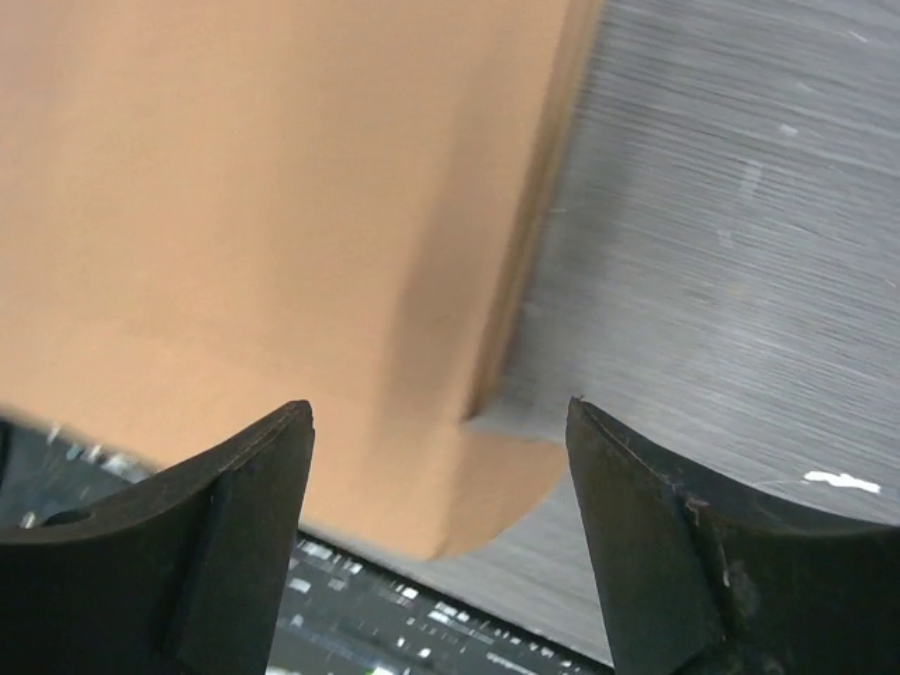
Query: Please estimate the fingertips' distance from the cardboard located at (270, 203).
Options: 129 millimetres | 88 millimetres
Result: 129 millimetres
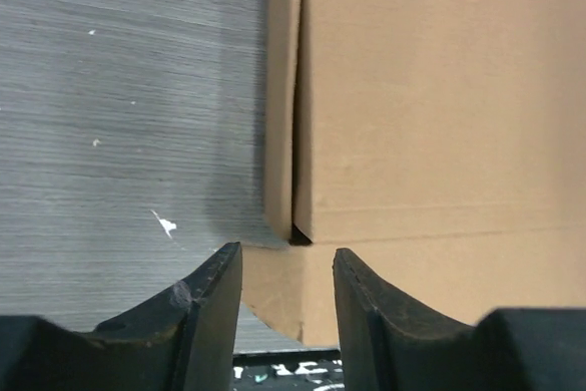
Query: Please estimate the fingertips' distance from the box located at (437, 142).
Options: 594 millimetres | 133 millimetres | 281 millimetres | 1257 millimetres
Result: 133 millimetres
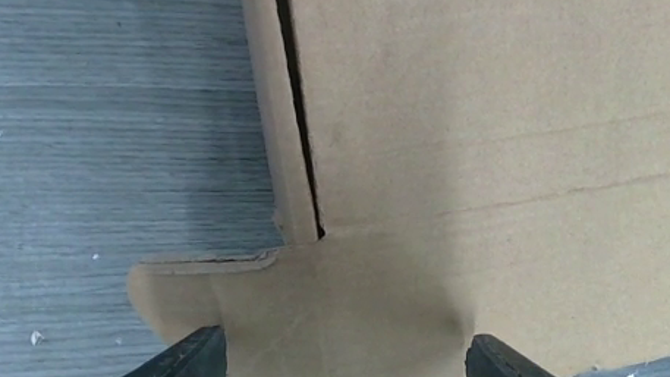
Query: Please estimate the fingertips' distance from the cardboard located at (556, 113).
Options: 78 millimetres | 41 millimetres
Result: 78 millimetres
